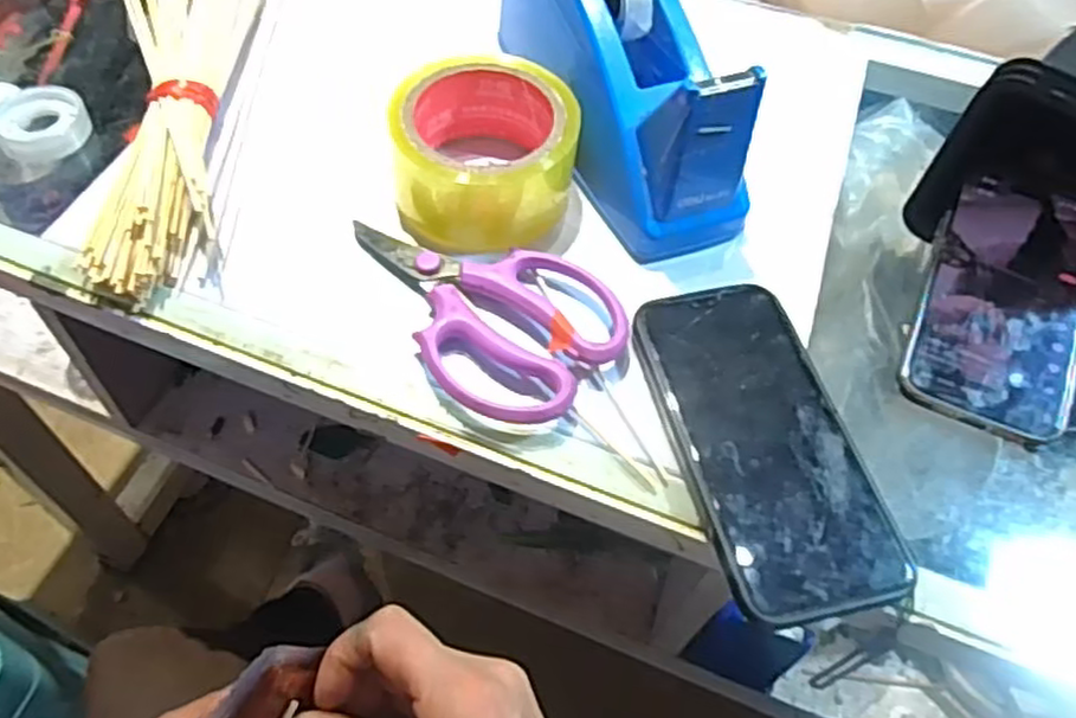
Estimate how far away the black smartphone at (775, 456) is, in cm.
37.2
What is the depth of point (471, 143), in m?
0.423
